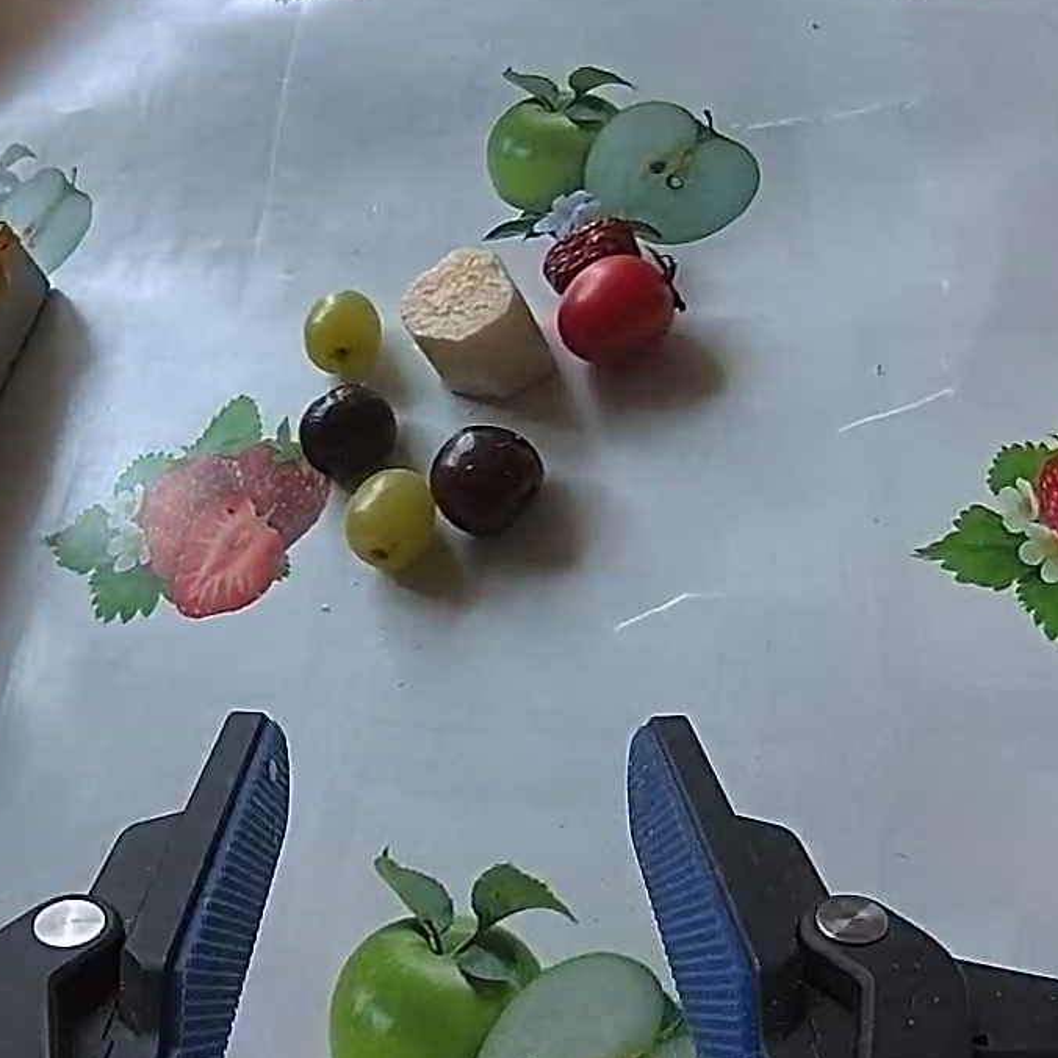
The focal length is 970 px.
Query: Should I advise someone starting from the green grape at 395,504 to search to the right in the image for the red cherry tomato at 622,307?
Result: Yes.
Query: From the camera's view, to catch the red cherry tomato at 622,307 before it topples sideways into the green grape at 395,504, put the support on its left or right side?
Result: Left.
